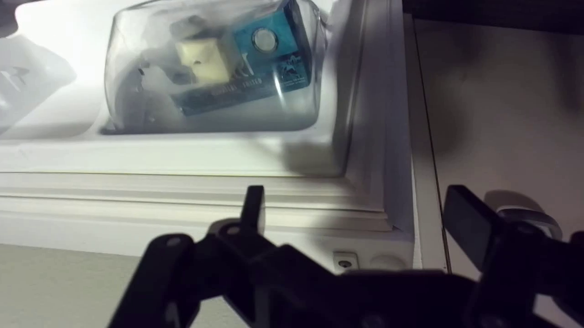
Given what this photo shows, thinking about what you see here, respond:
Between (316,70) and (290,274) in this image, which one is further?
(316,70)

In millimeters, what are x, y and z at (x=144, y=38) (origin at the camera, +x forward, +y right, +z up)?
(331, -148, 125)

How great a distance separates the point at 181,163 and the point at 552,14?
4.587ft

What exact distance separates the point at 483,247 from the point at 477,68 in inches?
41.26

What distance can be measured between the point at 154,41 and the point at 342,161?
0.218 m

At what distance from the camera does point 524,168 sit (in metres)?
0.713

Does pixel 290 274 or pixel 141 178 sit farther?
pixel 141 178

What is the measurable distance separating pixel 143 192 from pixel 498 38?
126.9 centimetres

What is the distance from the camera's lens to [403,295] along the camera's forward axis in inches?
3.45

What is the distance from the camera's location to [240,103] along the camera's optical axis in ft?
1.200

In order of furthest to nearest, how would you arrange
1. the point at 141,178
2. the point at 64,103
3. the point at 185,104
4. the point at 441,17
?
the point at 441,17
the point at 64,103
the point at 185,104
the point at 141,178

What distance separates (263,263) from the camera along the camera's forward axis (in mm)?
91

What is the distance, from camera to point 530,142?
772mm

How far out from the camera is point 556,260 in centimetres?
11.2

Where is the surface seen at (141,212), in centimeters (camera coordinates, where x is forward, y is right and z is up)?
(30.8, -14.0, -4.3)

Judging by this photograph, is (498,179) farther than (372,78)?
Yes

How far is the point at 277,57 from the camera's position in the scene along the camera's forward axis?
32.7cm

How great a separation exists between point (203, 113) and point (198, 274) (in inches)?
11.07

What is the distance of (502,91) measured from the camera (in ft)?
3.017

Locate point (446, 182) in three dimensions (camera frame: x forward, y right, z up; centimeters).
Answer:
(68.3, 31.2, -3.6)

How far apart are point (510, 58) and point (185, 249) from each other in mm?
1242

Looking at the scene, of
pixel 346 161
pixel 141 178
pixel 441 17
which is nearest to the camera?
pixel 346 161

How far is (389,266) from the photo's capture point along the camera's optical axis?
0.890ft
